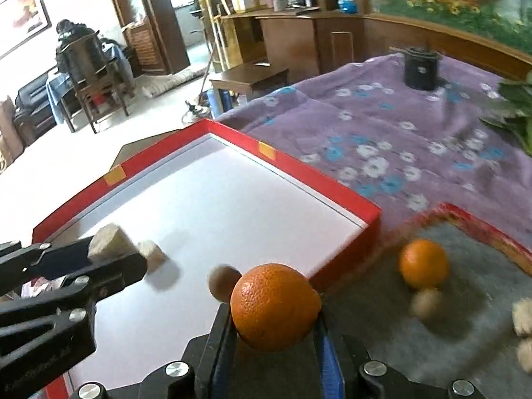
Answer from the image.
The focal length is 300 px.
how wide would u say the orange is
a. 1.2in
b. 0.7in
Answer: a
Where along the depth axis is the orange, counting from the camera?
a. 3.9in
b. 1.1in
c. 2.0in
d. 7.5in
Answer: a
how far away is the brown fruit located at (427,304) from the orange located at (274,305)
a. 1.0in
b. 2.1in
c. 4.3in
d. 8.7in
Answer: c
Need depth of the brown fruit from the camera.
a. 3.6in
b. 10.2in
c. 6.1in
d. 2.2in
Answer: c
